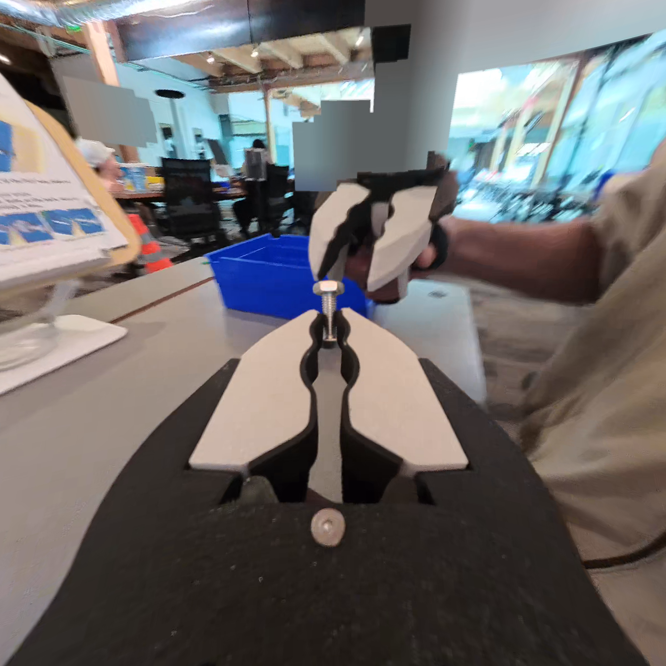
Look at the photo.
In the real scene, the surface at (134,208) and the surface at (430,624) are separated by 4.89 m, point to point.
The camera depth at the surface at (430,624) is 0.04 m.
The distance from the camera to the surface at (168,31) is 3.95 m.
